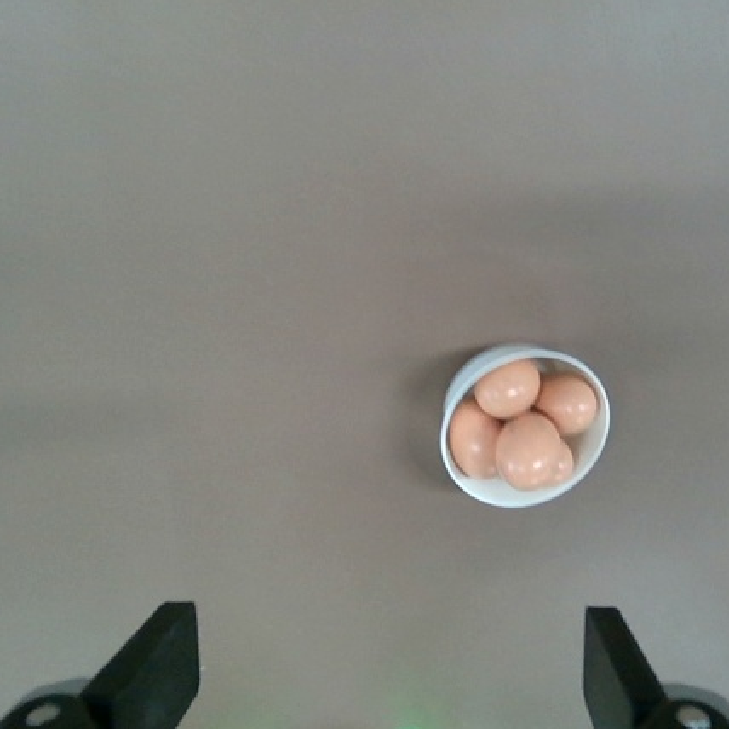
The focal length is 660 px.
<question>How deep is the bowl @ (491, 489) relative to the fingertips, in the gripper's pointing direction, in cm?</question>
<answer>29.3</answer>
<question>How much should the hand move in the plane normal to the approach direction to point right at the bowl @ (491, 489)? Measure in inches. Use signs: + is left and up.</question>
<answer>-1.9, -2.0</answer>
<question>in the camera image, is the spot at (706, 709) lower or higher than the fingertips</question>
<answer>lower</answer>
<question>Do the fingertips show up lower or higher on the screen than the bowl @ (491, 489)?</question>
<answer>lower</answer>
